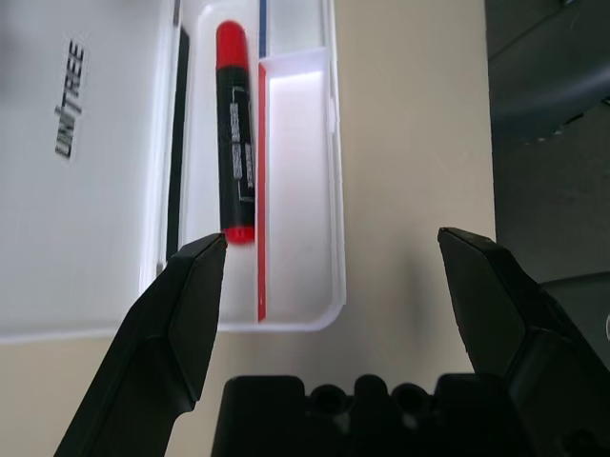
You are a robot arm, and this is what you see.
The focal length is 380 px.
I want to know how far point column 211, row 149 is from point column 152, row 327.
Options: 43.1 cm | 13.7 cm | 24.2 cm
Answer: 13.7 cm
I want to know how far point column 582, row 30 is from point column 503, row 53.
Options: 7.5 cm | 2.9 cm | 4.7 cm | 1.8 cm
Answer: 7.5 cm
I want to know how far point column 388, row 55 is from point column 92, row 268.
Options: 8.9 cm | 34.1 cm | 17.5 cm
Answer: 17.5 cm
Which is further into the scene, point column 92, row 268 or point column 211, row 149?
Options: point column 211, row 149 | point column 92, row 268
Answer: point column 211, row 149
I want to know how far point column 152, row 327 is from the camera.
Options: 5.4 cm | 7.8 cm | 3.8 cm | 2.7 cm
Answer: 7.8 cm
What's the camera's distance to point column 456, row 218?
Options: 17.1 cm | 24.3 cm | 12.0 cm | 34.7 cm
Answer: 17.1 cm
